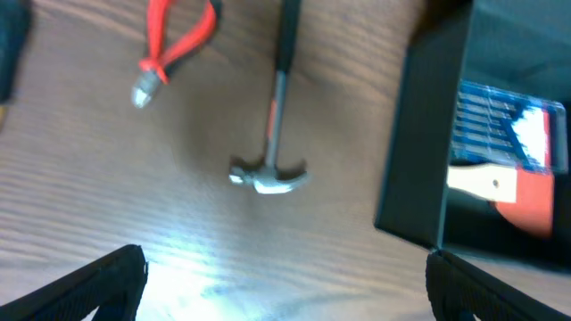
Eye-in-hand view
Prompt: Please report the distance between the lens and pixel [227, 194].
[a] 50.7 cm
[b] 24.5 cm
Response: b

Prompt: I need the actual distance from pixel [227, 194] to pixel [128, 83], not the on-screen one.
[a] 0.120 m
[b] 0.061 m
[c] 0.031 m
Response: a

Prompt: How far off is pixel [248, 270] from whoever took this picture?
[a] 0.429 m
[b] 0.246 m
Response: b

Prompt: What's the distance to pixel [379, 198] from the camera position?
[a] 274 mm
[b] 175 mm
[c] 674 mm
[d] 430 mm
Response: a

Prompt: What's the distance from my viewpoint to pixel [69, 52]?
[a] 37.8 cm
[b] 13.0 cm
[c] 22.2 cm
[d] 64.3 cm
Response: c

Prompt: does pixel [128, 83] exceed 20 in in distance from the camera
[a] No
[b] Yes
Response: a

